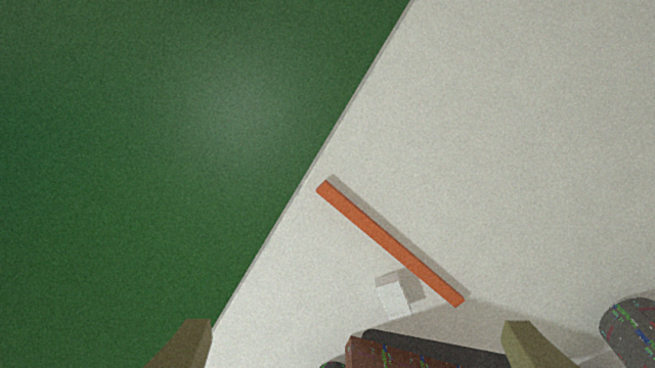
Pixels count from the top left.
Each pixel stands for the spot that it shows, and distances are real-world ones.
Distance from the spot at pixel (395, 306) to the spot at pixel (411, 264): 2.2 in
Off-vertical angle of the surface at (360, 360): 0 degrees
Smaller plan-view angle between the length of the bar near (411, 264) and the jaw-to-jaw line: 42 degrees
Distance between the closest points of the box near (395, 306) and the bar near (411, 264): 0.6 in
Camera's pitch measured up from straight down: 24 degrees
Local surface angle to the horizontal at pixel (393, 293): 0 degrees
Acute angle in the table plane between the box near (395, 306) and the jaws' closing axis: 67 degrees
